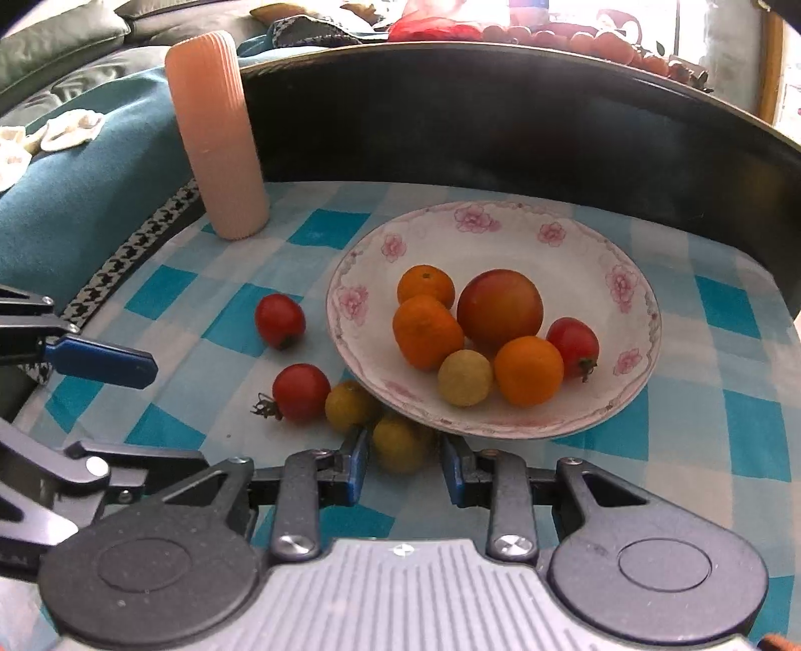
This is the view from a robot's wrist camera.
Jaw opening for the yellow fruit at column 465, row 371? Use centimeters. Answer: 2.5 centimeters
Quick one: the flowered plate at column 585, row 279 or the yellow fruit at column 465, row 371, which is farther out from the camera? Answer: the flowered plate
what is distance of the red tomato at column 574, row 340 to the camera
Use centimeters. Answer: 16.4 centimeters
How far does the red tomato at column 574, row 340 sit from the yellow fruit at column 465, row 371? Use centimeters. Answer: 5.6 centimeters
